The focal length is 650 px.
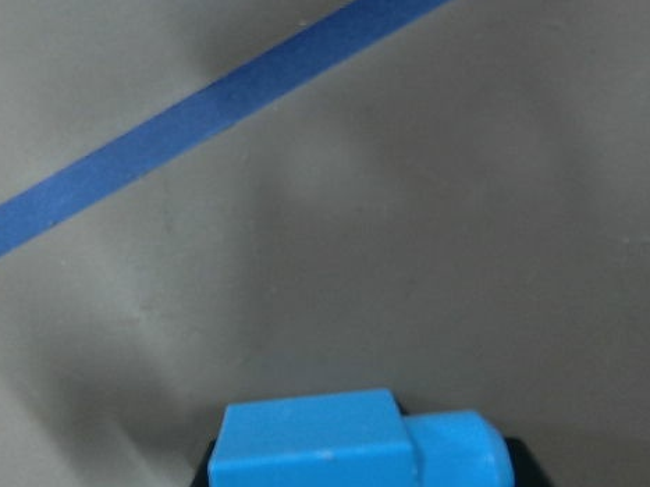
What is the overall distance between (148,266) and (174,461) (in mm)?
46

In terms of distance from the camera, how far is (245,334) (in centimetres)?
14.8

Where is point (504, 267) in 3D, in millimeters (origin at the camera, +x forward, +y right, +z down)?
(146, 41, 5)

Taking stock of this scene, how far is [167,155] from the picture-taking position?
0.468 ft

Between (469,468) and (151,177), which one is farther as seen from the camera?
(151,177)

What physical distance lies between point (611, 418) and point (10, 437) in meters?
0.14

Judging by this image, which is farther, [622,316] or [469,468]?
[622,316]

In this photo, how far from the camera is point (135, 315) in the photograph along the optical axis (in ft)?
0.48

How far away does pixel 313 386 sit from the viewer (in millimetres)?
149

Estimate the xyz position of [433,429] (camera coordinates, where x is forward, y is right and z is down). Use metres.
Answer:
(0.129, 0.022, 0.037)

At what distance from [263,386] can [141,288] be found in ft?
0.12

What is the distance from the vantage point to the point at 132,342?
0.15 meters

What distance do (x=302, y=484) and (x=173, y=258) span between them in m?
0.06

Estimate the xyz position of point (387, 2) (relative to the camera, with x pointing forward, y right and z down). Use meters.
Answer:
(0.139, 0.014, -0.052)

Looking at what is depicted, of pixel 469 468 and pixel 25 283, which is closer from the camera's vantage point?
pixel 469 468

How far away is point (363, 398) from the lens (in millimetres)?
140

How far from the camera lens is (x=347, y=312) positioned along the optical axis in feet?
0.48

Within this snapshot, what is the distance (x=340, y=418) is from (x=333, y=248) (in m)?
0.04

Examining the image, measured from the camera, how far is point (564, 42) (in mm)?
140

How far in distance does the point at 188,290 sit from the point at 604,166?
9.7cm

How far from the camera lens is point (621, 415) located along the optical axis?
15.0cm
